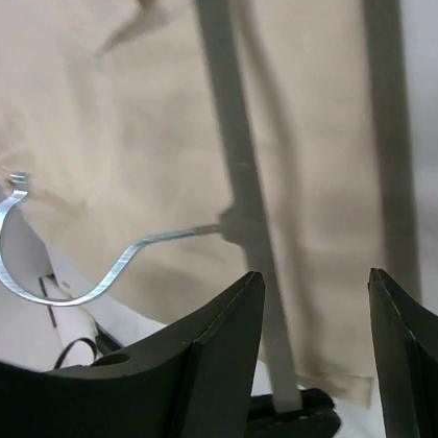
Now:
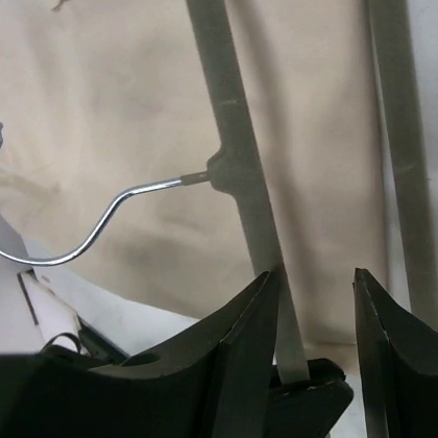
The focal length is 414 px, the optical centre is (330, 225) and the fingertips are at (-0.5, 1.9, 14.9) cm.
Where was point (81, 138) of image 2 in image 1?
[109, 165]
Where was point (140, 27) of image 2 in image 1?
[168, 77]
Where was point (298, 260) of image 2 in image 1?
[298, 300]
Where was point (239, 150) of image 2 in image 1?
[248, 207]
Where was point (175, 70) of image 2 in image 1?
[201, 116]
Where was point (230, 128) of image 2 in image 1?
[242, 187]
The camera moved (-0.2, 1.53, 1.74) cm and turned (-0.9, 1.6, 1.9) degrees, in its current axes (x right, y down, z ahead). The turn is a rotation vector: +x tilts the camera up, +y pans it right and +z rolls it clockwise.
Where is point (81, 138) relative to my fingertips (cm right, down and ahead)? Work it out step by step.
Same point in image 1: (109, 165)
Lens distortion: small
With the camera's turn undone = (109, 165) rotated by (0.9, -1.6, -1.9) degrees = (91, 165)
Disparity in y = 165 − 138 = 27 px
Pixels from centre = 165 − 225 = -60 px
Depth = (focal length × move down − pixels from centre × move ahead) ÷ disparity = (414 × 1.53 − (-60) × 1.74) ÷ 27 = (633.42 − (-104.4)) ÷ 27 = 737.82 ÷ 27 = 27.3 cm
Right of the camera ≈ -16.6 cm
Down from the camera ≈ -5.8 cm
Offset = (right, down, depth) − fingertips = (-16.6, -5.8, 27.3) − (-0.5, 1.9, 14.9) = (-16.1, -7.7, 12.4) cm
Between the fingers? no
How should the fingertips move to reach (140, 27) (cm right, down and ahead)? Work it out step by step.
Same point in image 1: (168, 77)
Lens distortion: small
With the camera's turn undone = (168, 77) rotated by (0.9, -1.6, -1.9) degrees = (149, 74)
Disparity in y = 74 − 27 = 47 px
Pixels from centre = 74 − 225 = -151 px
Depth = (focal length × move down − pixels from centre × move ahead) ÷ disparity = (414 × 1.53 − (-151) × 1.74) ÷ 47 = (633.42 − (-262.74)) ÷ 47 = 896.16 ÷ 47 = 19.1 cm
Right of the camera = (x − centre x) × depth ÷ focal length = (140 − 330) × 19.1 ÷ 414 = -8.8 cm
Down from the camera = (y − centre y) × depth ÷ focal length = (27 − 225) × 19.1 ÷ 414 = -9.1 cm
Offset = (right, down, depth) − fingertips = (-8.8, -9.1, 19.1) − (-0.5, 1.9, 14.9) = (-8.3, -11.0, 4.2) cm
Between the fingers? no
